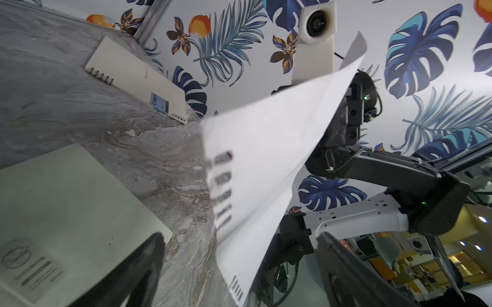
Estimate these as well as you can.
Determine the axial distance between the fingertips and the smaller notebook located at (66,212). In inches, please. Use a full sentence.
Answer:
Ignoring sideways offset, the smaller notebook located at (66,212) is ahead of the fingertips along the gripper's pointing direction by 4.1 inches.
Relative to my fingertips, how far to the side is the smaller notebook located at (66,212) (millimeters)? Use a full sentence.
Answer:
With respect to the gripper tips, the lateral displacement of the smaller notebook located at (66,212) is 233 millimeters left.
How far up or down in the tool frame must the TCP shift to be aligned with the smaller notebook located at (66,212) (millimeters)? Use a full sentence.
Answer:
In the end effector's frame, the vertical correction needed to align with the smaller notebook located at (66,212) is 89 millimeters down.
